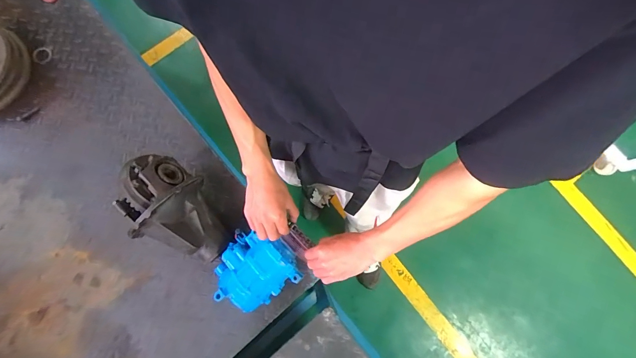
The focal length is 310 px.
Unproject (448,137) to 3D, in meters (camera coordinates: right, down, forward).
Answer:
(0.135, -0.043, 0.319)

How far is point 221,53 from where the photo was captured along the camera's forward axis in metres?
0.34

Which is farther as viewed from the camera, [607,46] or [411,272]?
[411,272]

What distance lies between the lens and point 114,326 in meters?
0.77

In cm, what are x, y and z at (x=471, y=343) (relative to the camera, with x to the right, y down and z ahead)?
(72.3, 77.4, 145.9)

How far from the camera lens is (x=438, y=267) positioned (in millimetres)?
1553

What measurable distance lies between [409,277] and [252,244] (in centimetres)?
105.9

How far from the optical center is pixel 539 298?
60.21 inches

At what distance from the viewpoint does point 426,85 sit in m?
0.28

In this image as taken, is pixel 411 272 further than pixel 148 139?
Yes

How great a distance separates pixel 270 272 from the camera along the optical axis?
689 millimetres

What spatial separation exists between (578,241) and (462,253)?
587 mm

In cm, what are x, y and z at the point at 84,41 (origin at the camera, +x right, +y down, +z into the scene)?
(-71.0, -41.7, 94.0)

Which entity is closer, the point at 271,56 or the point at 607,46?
the point at 607,46

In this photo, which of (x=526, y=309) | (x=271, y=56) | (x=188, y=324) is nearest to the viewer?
(x=271, y=56)

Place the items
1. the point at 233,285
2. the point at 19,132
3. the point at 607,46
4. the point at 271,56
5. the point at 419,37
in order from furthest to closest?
the point at 19,132
the point at 233,285
the point at 271,56
the point at 419,37
the point at 607,46

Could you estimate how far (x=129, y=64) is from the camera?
92.4cm

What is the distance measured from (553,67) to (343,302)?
1400 mm

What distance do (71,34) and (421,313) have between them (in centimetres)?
174.8

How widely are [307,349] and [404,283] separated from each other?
88.3cm

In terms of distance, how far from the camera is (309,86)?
0.36 m

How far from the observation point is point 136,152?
2.806 ft

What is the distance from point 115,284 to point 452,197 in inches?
32.63
